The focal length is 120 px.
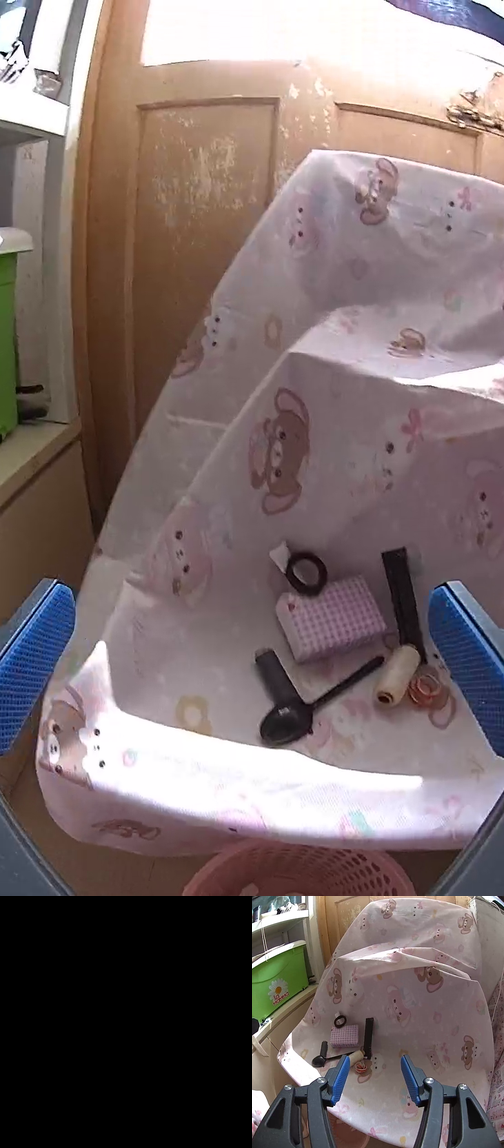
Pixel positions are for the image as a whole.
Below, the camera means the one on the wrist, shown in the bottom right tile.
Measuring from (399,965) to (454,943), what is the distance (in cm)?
22.3

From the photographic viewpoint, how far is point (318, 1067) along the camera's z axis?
0.815ft

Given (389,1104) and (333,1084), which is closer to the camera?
(333,1084)

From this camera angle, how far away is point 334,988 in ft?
1.00

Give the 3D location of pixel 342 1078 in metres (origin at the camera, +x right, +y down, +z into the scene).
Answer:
(-0.029, 0.047, 0.087)

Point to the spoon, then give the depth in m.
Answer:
[319, 1061], 0.253 m

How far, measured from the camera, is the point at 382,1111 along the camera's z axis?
0.579ft

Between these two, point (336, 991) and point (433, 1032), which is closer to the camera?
point (433, 1032)

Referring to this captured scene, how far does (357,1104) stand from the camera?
0.19 metres

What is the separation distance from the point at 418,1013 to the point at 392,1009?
56 mm

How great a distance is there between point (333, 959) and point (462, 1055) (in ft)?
1.61

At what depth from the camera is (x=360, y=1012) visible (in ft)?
0.98

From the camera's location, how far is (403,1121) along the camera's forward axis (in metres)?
0.16

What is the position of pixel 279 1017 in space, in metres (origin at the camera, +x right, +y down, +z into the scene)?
(-0.442, -0.026, 0.400)

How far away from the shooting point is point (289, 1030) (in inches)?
18.41

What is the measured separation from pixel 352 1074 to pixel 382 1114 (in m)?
0.11

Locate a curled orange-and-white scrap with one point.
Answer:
(360, 1066)

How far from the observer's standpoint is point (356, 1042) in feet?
0.91

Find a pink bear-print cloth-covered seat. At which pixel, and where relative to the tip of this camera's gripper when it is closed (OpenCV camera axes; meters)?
(424, 1016), offset (0.094, -0.053, 0.098)
